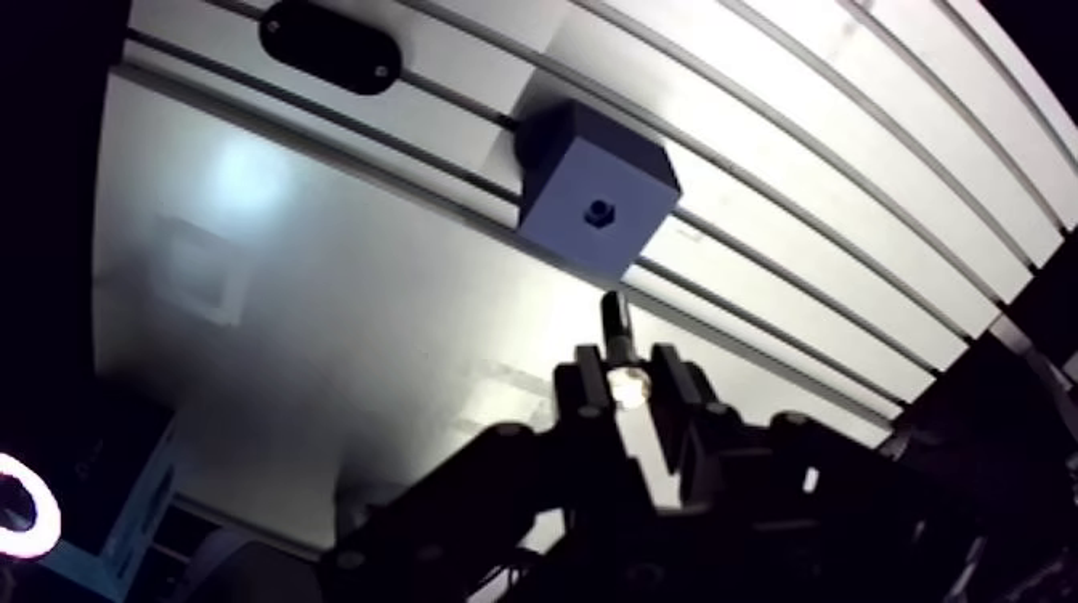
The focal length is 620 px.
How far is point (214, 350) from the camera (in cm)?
53.5
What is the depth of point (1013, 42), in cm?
31.9
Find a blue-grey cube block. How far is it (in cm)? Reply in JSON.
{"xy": [600, 180], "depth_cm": 35.2}
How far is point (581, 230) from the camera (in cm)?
37.3
